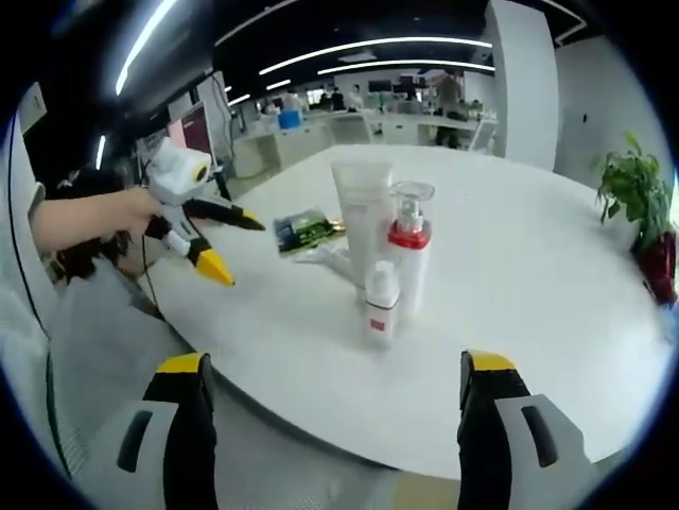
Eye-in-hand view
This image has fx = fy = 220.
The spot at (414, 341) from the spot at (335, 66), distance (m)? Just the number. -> 5.440
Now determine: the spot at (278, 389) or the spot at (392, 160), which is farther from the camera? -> spot at (392, 160)
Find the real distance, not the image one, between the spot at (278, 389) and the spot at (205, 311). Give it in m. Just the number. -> 0.199
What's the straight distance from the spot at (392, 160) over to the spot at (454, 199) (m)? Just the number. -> 0.389
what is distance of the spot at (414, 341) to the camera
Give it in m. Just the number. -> 0.245
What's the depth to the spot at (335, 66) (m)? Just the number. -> 3.628
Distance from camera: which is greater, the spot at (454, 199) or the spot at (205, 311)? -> spot at (454, 199)
